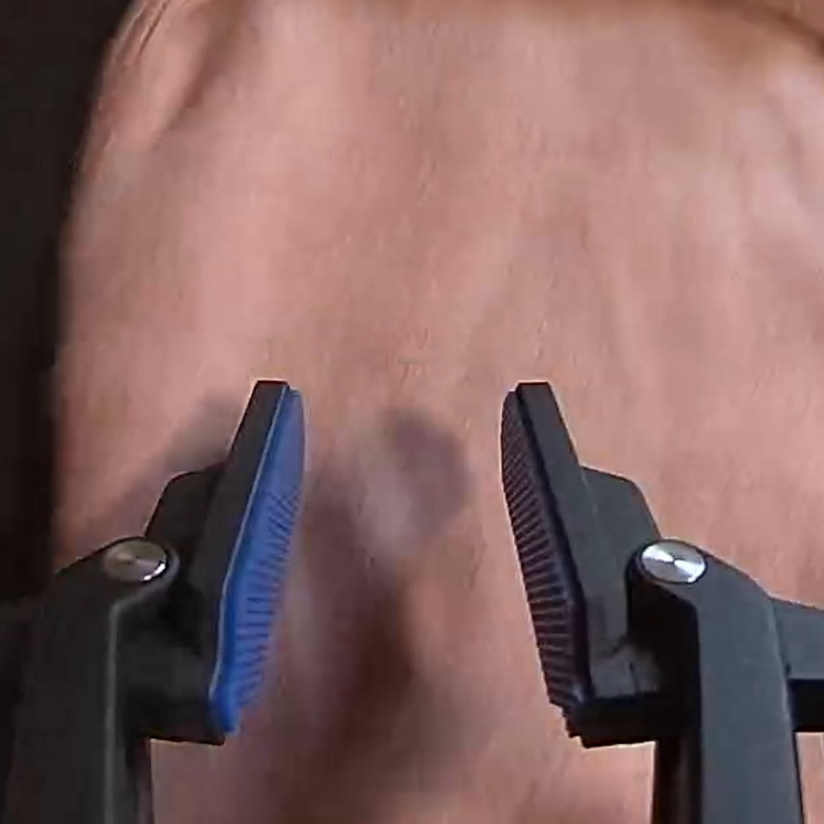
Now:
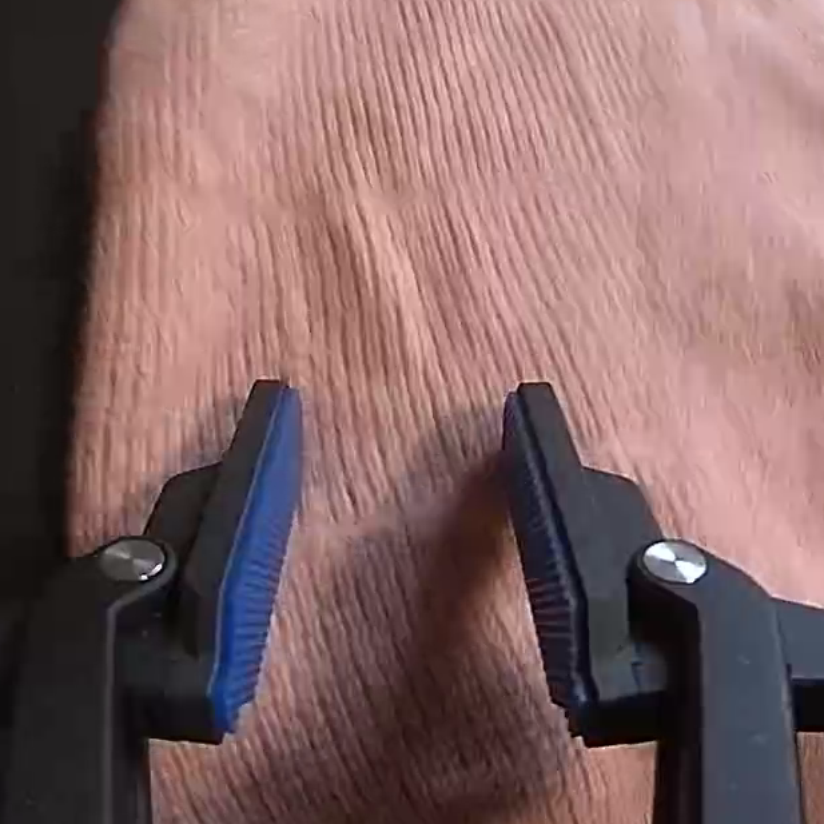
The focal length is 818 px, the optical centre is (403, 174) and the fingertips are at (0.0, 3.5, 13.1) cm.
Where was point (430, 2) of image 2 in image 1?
[442, 185]
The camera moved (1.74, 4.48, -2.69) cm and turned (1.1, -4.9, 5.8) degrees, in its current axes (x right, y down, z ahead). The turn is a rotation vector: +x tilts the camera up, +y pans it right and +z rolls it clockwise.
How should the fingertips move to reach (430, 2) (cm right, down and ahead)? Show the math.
In image 1: (442, 185)
Lens distortion: small
With the camera's turn undone = (442, 185) rotated by (-1.1, 4.9, -5.8) degrees = (514, 193)
Parallax in y = 193 - 2 = 191 px
Pixels from centre = 193 - 174 = 19 px
Depth = (focal length * move down - pixels from centre * move ahead) / parallax = (818 * 4.48 - 19 * (-2.69)) / 191 = (3664.64 - (-51.11)) / 191 = 3715.75 / 191 = 19.5 cm
Right of the camera = (x - centre x) * depth / focal length = (430 - 403) * 19.5 / 818 = 0.6 cm
Down from the camera = (y - centre y) * depth / focal length = (2 - 174) * 19.5 / 818 = -4.1 cm
From the fingertips = (right, down, depth) - fingertips = (0.6, -4.1, 19.5) - (0.0, 3.5, 13.1) = (0.6, -7.6, 6.4) cm
Is that point where the fingertips would close? no
